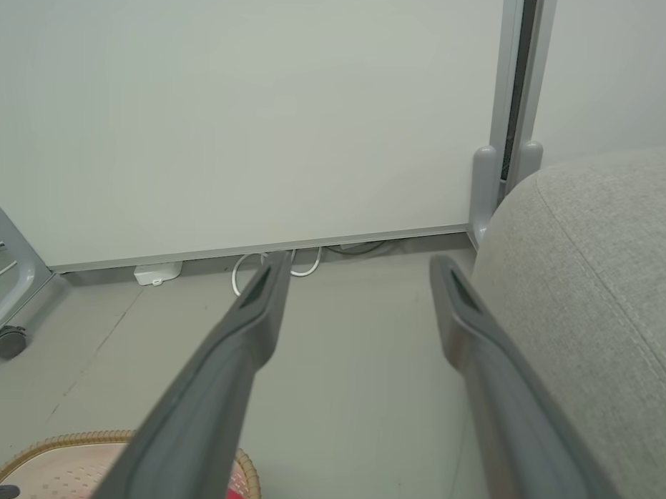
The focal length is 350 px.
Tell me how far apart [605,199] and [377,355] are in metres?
0.420

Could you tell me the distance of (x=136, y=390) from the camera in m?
0.607

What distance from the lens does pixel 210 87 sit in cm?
55.8

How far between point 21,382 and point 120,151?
0.463 m

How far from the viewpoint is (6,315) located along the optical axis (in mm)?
716

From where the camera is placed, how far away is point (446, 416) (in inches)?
18.95

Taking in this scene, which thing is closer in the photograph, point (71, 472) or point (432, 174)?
point (71, 472)

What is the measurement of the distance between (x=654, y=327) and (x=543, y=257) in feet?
0.313

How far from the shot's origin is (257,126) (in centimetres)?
59.1

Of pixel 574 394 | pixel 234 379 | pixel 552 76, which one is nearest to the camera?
pixel 234 379

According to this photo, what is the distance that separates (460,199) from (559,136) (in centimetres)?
20.0

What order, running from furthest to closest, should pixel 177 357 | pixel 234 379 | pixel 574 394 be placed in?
1. pixel 177 357
2. pixel 574 394
3. pixel 234 379

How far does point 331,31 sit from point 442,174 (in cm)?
30.0

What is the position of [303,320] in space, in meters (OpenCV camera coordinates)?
(-0.055, 0.134, 0.668)

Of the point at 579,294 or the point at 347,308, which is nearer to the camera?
the point at 579,294

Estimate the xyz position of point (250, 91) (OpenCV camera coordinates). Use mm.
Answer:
(-130, -249, 558)

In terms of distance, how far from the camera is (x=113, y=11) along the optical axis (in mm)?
498

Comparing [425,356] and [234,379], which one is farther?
[425,356]

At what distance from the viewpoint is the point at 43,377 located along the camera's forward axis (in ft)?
2.174

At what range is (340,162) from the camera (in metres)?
0.624

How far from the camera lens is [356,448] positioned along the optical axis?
47.1 centimetres

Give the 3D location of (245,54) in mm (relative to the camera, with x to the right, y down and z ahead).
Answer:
(-131, -291, 525)

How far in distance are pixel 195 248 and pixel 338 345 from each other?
0.373 m
